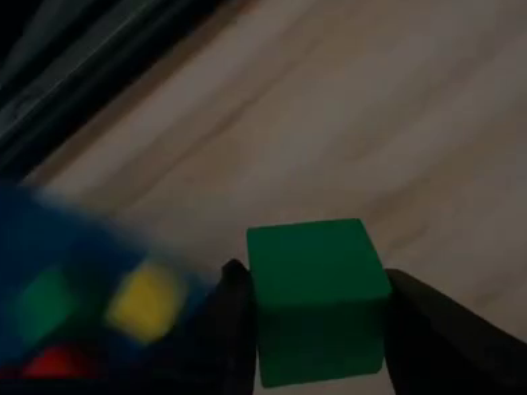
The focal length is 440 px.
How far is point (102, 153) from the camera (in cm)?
27.0
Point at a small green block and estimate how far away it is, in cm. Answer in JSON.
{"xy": [321, 279], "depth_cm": 9.6}
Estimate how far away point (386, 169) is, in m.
0.221
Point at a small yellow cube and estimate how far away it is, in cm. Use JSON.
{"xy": [148, 301], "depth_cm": 20.5}
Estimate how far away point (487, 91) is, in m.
0.214
